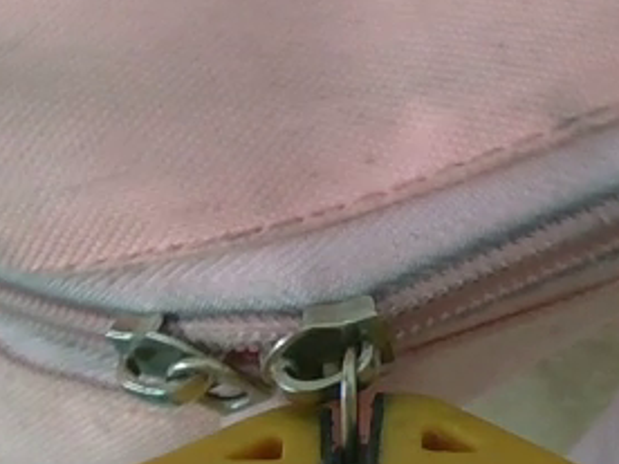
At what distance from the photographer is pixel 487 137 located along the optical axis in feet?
0.306

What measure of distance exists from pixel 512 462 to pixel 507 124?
1.39 inches

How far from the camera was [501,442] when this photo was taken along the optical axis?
0.082m

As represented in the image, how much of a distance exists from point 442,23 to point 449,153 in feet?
0.061

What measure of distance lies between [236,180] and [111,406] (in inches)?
1.21

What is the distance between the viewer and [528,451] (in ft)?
0.263

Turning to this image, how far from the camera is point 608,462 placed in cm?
22.3

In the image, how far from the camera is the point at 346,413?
87mm

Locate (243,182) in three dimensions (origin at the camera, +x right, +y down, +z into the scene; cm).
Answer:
(-0.7, -0.5, 9.3)

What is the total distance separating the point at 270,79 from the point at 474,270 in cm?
3.2

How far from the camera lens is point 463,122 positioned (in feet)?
0.310

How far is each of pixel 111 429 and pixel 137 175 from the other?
3.0cm

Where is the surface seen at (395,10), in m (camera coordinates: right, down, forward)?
(0.010, -0.027, 0.104)

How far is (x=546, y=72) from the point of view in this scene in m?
0.097

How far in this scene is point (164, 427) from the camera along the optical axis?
10.2 centimetres

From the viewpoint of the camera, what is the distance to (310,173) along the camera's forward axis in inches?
3.67

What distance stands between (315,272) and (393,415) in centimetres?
1.6

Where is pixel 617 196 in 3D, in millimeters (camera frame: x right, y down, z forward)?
(33, -4, 93)
